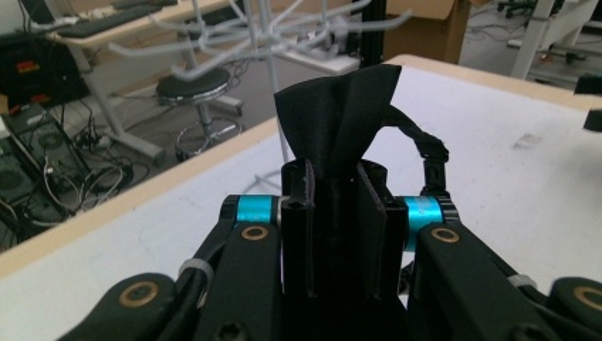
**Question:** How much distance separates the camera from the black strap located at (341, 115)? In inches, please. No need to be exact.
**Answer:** 4 inches.

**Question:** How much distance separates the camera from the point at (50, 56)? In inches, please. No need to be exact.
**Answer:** 82 inches.

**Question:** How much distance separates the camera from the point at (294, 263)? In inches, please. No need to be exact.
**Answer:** 3 inches.

